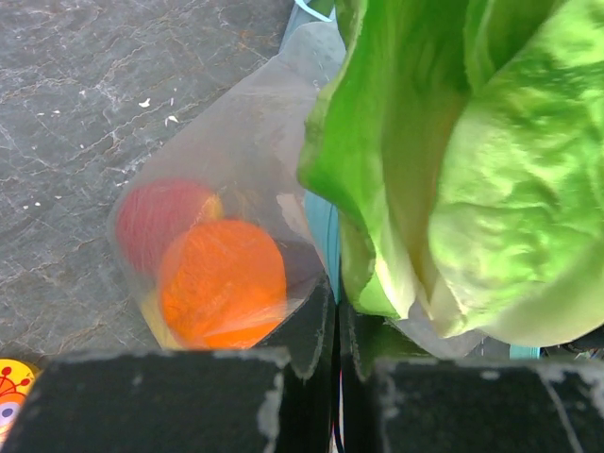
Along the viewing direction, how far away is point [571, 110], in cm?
7.4
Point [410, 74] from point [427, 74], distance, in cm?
0.4
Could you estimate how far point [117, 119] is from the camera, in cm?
35.4
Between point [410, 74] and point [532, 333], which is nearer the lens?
point [410, 74]
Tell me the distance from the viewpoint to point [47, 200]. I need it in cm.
31.7
